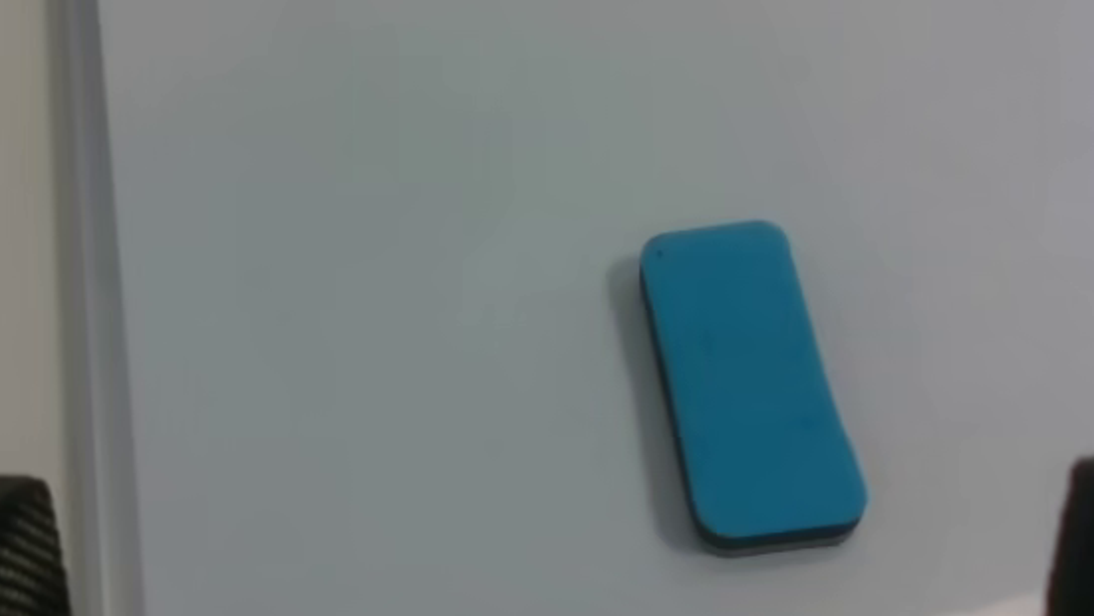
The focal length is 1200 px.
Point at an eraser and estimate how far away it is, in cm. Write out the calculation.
Position in the image: (753, 384)
Endpoints: (715, 226), (789, 547)
Apparent span = √((789 - 715)² + (547 - 226)²) = 329 px
Real span ≈ 11.0 cm
Distance from the camera = focal length · real span / apparent span = 1200 · 11.0 / 329 = 40.1 cm
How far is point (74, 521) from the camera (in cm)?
40.7
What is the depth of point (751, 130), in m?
0.45
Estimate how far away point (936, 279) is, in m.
0.42
